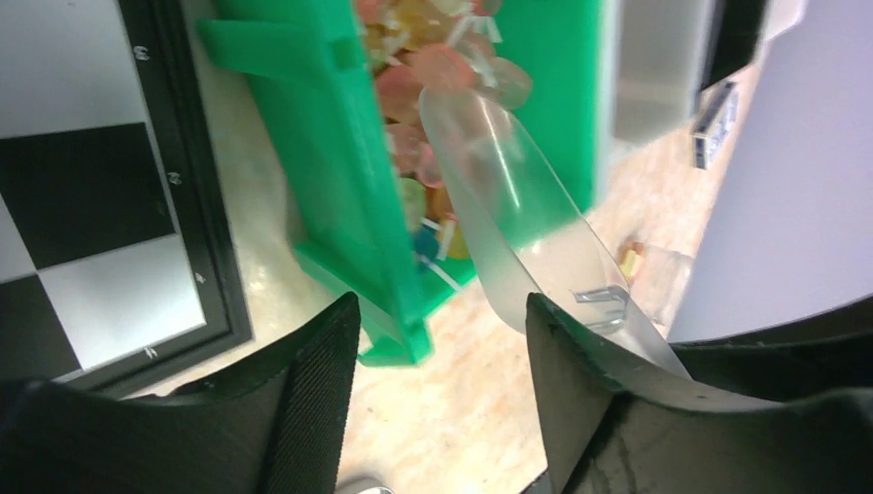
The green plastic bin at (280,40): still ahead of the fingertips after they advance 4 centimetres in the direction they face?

No

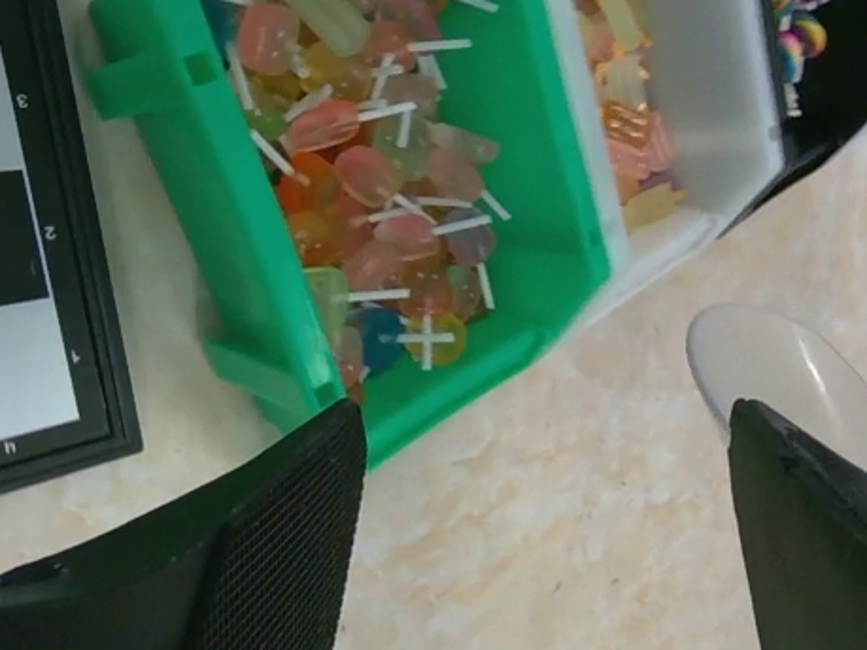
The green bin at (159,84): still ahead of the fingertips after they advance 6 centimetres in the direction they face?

Yes

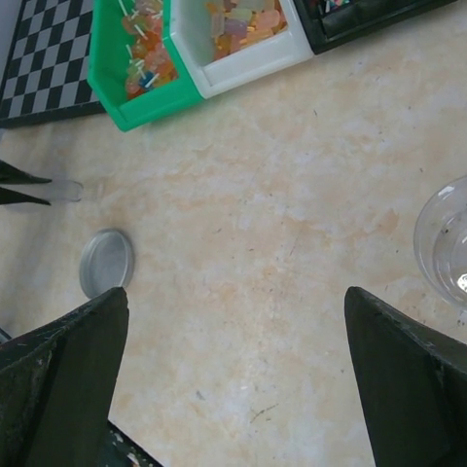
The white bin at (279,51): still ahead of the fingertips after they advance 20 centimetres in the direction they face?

Yes

